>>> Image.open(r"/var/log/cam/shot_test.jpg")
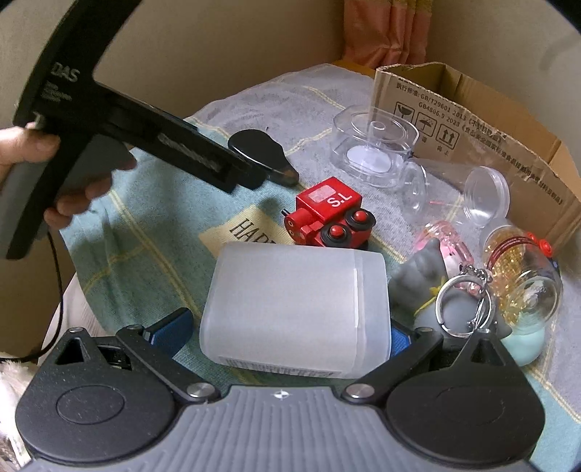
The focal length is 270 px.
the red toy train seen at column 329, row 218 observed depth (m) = 0.160
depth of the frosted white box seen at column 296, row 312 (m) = 0.114
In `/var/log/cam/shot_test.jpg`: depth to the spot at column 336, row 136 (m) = 0.262
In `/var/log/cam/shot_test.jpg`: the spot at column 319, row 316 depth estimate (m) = 0.113
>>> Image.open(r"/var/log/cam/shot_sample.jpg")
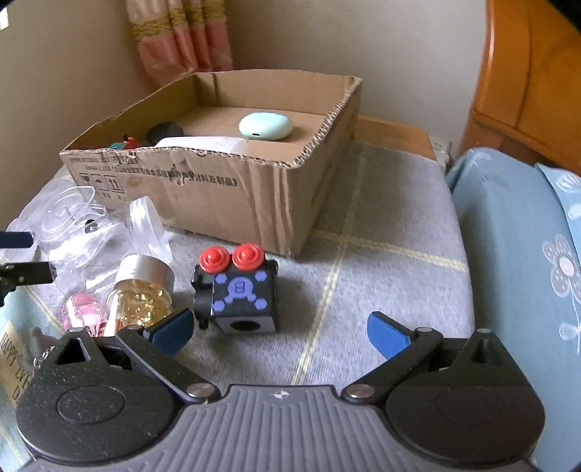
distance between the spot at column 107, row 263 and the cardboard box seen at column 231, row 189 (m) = 0.136
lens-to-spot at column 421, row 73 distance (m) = 0.582
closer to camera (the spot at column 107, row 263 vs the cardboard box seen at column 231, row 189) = cardboard box seen at column 231, row 189
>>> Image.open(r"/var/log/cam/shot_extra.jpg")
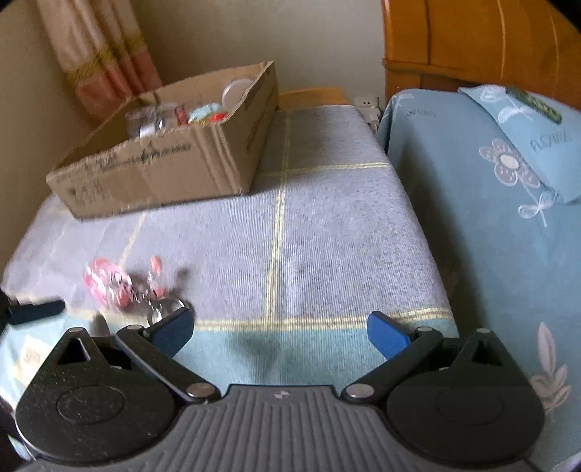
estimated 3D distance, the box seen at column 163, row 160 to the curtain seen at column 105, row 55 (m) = 0.589
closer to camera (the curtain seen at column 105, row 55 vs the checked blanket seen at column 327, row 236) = checked blanket
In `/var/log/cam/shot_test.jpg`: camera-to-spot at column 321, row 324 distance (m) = 0.111
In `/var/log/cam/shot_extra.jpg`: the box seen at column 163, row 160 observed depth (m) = 0.207
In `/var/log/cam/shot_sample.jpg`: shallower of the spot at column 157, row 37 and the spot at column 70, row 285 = spot at column 70, row 285
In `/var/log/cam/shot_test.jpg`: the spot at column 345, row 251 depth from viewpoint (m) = 0.135
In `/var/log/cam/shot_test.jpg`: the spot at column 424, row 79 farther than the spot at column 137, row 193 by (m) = 0.081
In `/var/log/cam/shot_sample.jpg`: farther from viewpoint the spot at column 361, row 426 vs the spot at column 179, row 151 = spot at column 179, row 151
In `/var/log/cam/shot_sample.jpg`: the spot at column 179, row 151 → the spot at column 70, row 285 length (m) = 0.158
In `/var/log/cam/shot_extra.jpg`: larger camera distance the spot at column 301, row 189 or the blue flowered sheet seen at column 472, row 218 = blue flowered sheet seen at column 472, row 218
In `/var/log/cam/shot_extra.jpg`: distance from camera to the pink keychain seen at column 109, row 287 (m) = 0.169
